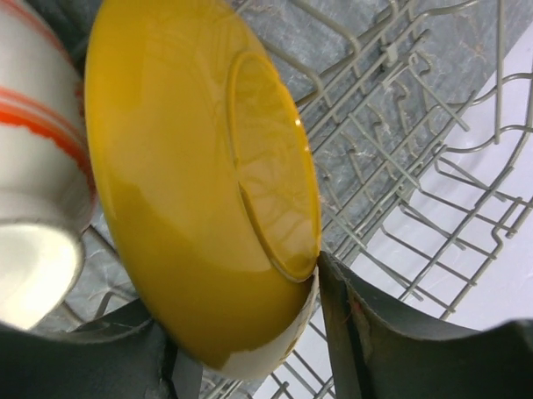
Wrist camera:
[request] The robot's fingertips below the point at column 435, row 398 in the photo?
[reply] No.
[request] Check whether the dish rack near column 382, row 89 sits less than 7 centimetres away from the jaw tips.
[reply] No.
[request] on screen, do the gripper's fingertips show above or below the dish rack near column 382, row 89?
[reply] Below.
